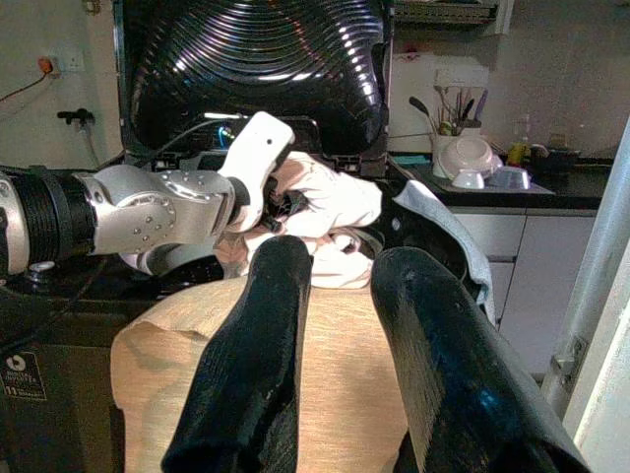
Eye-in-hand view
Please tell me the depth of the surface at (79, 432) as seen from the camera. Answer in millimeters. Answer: 420
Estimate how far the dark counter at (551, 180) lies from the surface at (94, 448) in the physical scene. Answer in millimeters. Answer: 1009
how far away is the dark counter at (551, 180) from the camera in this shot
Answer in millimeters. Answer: 932
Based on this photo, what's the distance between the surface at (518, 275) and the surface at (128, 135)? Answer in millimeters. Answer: 887
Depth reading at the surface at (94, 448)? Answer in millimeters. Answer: 426
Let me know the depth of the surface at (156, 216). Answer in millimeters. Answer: 275
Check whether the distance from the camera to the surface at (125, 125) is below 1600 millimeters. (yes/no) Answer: Yes.
